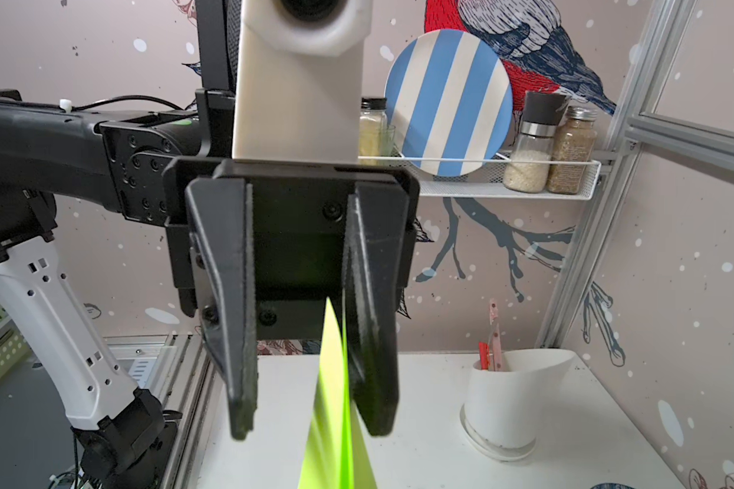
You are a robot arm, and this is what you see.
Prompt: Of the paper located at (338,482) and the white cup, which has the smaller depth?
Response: The paper.

